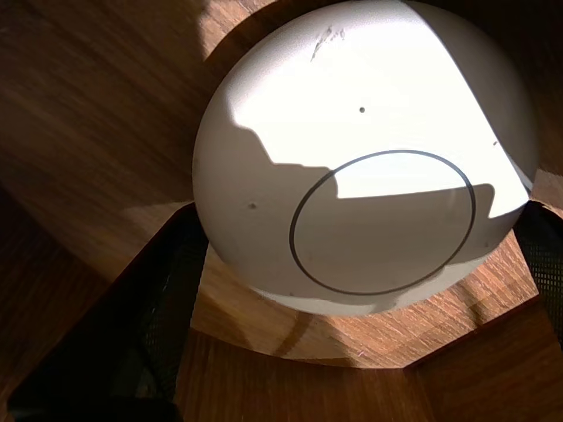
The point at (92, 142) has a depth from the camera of 5.0 in.
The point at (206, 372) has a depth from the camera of 7.1 in.
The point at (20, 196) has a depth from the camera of 5.4 in.
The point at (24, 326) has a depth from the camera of 5.0 in.
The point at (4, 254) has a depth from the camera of 5.1 in.
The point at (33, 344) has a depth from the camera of 5.0 in.
